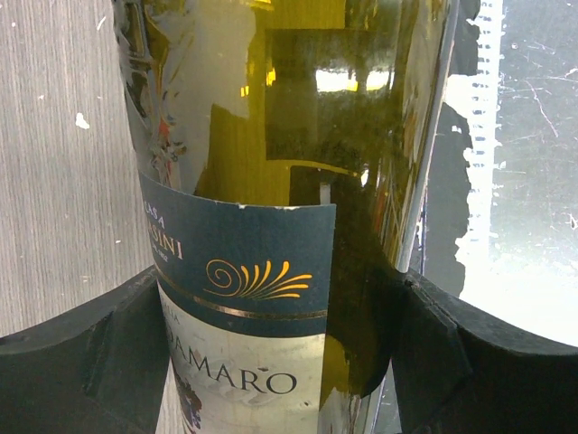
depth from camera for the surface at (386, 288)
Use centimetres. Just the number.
9.8
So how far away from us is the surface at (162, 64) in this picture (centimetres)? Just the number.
6.8
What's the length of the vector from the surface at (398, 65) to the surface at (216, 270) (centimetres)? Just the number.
5.3
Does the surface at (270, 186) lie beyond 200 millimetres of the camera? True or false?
False.
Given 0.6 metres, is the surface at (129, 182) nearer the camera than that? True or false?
True.
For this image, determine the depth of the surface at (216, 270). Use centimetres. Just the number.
8.1
